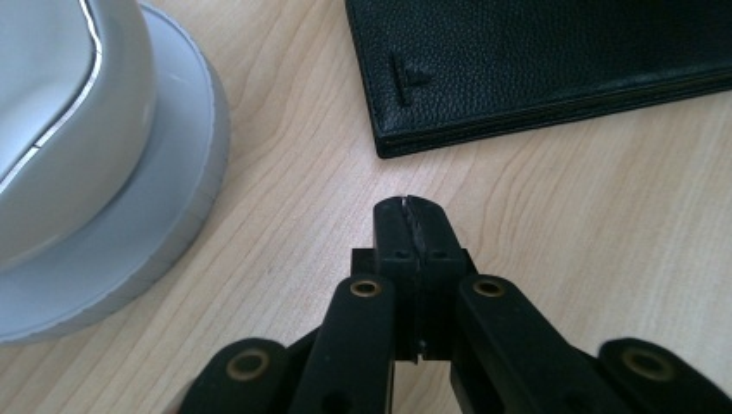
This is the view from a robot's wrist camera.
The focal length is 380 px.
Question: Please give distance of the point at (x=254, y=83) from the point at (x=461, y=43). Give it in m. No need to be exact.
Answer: 0.10 m

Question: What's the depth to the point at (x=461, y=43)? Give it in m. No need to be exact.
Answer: 0.16 m

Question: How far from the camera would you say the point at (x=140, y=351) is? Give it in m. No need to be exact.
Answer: 0.15 m

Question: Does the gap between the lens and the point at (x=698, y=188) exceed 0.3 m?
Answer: no

